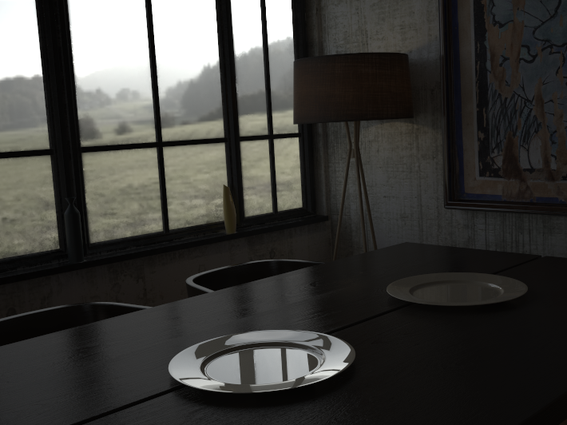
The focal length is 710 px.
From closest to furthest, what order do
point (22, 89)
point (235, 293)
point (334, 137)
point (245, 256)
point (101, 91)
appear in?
point (235, 293)
point (22, 89)
point (101, 91)
point (245, 256)
point (334, 137)

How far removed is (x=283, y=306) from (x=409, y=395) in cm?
99

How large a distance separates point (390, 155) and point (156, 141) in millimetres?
1555

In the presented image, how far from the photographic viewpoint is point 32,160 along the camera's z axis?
3775mm

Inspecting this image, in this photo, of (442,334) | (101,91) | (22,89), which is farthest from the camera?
(101,91)

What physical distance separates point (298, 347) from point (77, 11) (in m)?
2.59

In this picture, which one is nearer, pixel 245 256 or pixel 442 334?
pixel 442 334

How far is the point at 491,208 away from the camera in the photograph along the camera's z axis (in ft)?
13.5

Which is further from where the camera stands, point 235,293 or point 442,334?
point 235,293

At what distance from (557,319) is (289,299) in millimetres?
990

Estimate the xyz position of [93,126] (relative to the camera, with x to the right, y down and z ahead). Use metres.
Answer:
(-1.06, -0.48, 4.01)

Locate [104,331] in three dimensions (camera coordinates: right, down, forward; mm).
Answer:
(-616, 411, 2463)

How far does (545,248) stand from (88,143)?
8.72ft

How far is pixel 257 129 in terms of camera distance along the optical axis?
15.9 feet

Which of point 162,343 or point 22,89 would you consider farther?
point 22,89

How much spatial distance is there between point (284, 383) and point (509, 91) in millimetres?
2762

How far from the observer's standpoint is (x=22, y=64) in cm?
371

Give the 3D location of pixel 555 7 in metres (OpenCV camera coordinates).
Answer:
(1.46, -1.10, 3.74)

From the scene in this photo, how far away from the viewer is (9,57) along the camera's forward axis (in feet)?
12.0

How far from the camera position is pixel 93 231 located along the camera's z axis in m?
4.03

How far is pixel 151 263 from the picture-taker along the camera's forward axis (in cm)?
419

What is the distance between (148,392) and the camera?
6.12 feet

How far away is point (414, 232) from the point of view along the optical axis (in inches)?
185
